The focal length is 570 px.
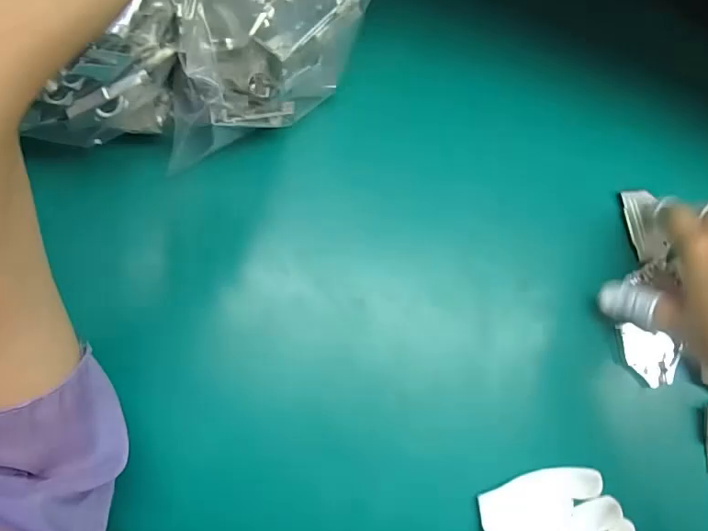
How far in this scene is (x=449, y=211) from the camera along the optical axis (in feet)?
1.137

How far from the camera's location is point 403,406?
0.320 meters

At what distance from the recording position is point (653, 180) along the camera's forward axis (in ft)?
1.230

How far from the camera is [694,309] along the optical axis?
0.852 feet

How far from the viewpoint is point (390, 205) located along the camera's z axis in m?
0.340

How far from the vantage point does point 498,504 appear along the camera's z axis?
30.4cm

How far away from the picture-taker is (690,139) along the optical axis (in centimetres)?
38.9

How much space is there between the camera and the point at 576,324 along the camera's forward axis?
34.5 centimetres

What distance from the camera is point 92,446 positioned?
23.0 centimetres
